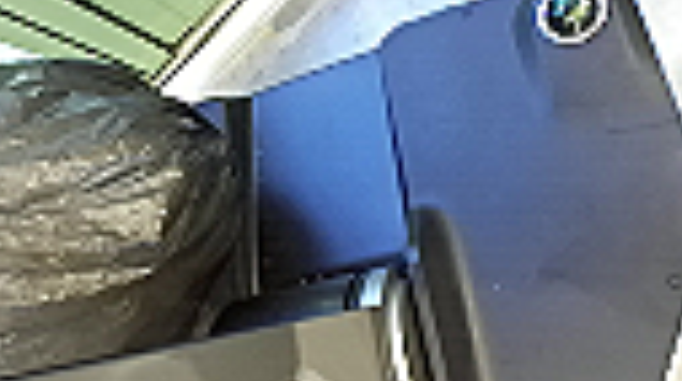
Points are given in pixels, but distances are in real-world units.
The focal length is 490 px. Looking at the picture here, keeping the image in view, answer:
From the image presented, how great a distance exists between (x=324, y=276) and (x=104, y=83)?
25.4 centimetres

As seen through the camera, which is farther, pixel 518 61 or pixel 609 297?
pixel 518 61

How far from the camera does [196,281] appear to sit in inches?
15.18

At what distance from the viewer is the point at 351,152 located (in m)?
0.487

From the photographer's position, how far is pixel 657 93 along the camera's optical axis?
378mm

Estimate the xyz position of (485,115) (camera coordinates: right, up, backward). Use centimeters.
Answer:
(13.1, 6.8, -43.0)

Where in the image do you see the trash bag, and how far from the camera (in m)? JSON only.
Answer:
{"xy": [72, 211], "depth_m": 0.338}

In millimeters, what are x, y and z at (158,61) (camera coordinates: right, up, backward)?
(-348, 248, -960)

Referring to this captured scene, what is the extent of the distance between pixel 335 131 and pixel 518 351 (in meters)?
0.269

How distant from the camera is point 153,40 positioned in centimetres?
91.6

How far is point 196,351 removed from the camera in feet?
0.704

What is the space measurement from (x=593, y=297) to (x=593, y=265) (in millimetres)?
25

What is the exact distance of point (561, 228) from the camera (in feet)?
1.279

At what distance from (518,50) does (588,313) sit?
0.765ft

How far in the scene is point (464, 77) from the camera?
44.4cm

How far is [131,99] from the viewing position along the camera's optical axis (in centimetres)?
37.9

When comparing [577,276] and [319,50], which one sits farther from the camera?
[319,50]

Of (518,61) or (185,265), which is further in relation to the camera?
(518,61)
